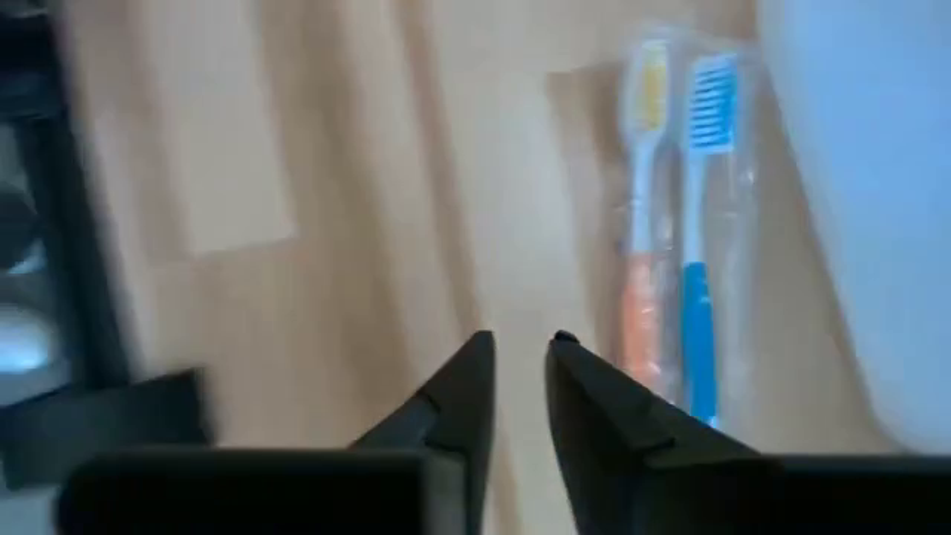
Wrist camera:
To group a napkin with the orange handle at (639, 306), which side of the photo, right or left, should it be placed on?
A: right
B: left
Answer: A
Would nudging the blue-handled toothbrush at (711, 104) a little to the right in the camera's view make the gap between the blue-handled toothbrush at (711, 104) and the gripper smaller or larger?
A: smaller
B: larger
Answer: B
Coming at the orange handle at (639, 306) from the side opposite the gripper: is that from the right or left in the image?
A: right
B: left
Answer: A
